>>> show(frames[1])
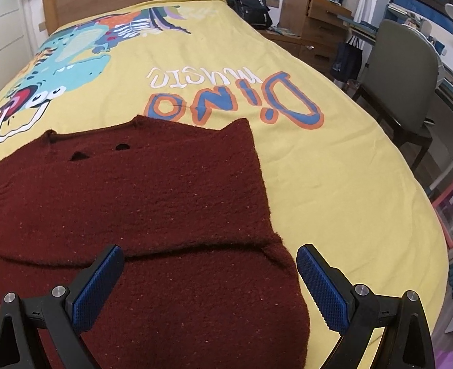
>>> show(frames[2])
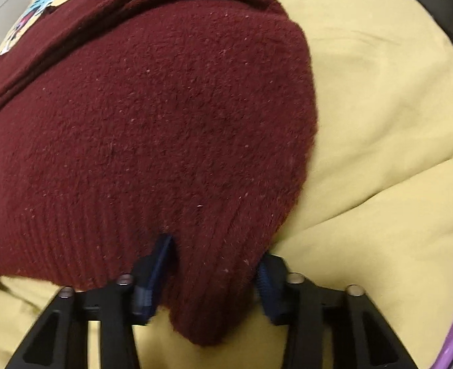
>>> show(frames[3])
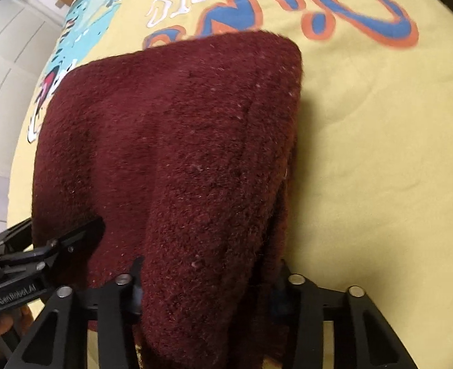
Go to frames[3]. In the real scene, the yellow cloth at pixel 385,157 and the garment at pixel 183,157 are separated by 126 mm, point to point.
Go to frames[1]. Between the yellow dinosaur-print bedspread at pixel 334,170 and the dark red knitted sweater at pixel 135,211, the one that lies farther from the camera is the yellow dinosaur-print bedspread.
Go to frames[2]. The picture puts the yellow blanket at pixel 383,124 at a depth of 103 mm.
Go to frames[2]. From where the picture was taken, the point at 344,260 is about 99 mm away.
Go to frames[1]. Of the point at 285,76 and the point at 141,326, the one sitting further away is the point at 285,76.
